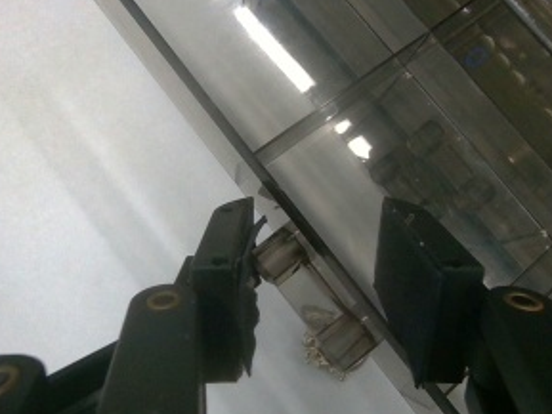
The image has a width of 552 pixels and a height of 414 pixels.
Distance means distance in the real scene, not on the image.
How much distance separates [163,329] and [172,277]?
11.3cm

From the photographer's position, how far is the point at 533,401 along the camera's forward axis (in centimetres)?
5.2

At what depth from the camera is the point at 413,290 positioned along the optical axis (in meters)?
0.082

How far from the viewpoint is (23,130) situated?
0.179 metres

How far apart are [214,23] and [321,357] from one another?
16.4 centimetres

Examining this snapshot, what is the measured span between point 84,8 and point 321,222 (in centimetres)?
15.2

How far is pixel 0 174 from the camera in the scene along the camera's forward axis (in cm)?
17.3

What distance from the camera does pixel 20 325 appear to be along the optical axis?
0.159 m

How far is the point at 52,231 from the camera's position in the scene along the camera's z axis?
0.170 metres

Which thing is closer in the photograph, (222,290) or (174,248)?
(222,290)

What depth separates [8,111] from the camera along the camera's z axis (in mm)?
180

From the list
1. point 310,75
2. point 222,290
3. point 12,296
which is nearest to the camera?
point 222,290

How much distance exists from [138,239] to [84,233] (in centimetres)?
2.2

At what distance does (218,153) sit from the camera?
0.604 ft

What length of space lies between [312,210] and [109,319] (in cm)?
9.7

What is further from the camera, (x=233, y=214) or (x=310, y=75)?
(x=310, y=75)

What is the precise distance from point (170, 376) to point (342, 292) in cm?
4.8

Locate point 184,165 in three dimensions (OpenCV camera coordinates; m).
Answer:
(-0.041, -0.019, 0.186)

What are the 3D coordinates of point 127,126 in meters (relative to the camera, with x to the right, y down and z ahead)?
(-0.067, -0.036, 0.187)

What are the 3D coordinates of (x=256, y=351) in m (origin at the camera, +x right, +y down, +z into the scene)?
(-0.008, 0.060, 0.171)

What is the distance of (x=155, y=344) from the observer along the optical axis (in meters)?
0.060

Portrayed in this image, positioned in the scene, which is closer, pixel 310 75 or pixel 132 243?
pixel 132 243

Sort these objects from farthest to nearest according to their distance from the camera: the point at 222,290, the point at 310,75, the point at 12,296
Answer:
the point at 310,75 → the point at 12,296 → the point at 222,290
